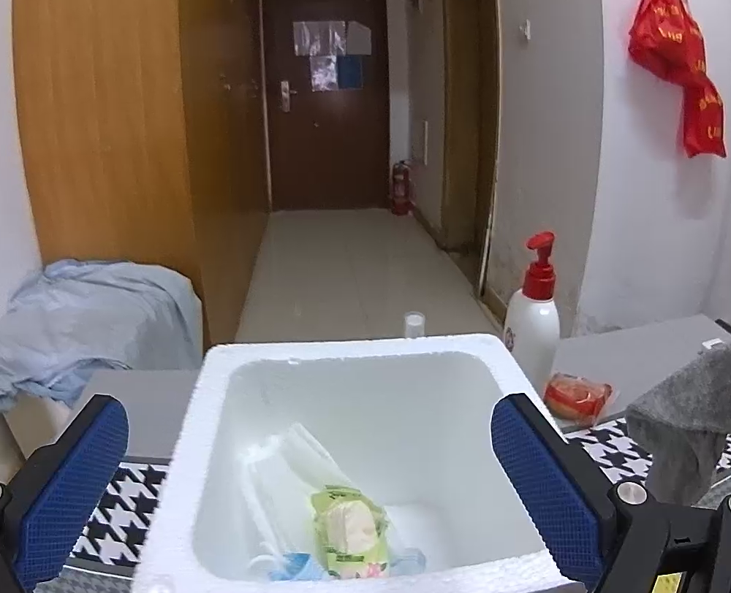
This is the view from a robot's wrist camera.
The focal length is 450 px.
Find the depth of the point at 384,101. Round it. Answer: 351 centimetres
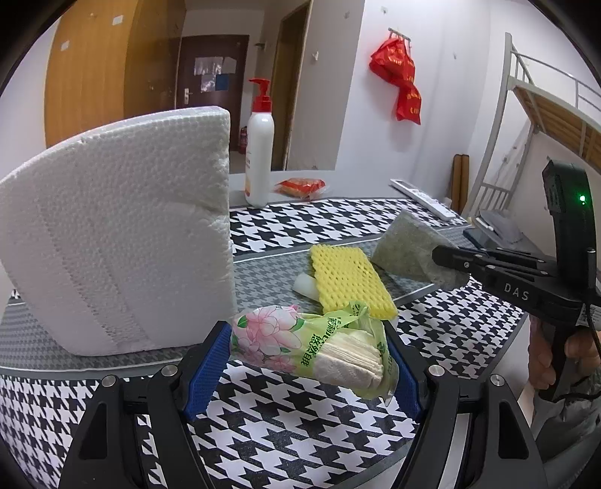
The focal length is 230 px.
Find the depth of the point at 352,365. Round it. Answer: 9 centimetres
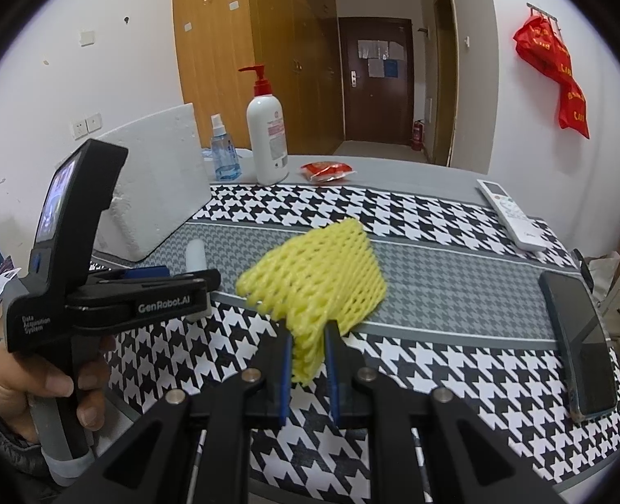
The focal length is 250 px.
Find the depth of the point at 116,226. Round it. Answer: 22 centimetres
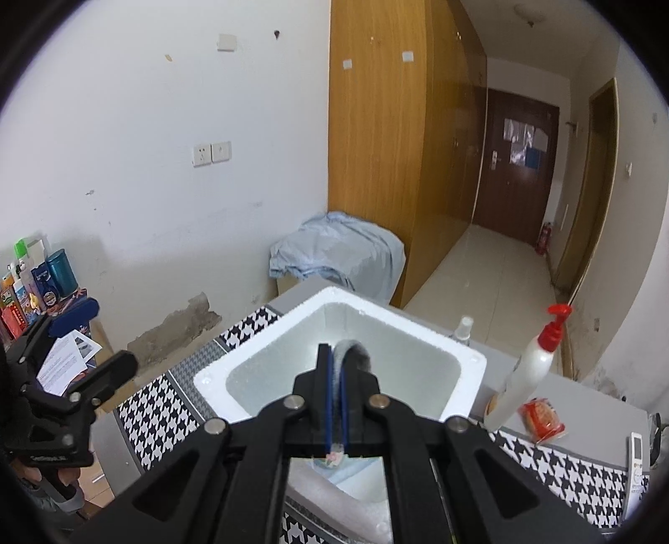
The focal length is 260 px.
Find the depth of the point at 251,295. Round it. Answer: 134 centimetres
